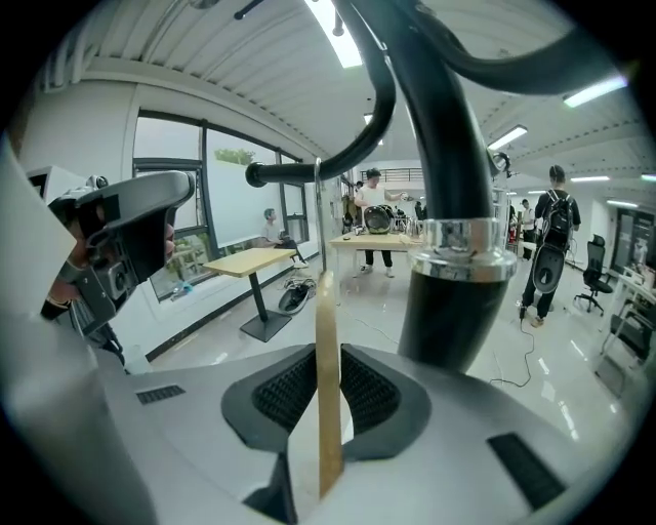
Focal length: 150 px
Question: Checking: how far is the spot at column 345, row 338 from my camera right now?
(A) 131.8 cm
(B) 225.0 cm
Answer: A

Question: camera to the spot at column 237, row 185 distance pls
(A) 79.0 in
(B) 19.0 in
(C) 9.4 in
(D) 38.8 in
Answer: A

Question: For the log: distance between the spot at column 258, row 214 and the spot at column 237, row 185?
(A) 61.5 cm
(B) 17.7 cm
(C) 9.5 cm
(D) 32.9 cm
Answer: A

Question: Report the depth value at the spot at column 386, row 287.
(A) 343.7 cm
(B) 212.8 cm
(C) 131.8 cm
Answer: B

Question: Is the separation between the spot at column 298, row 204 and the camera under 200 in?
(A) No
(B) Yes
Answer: B

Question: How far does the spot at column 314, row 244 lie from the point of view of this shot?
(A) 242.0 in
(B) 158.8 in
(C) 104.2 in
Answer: B

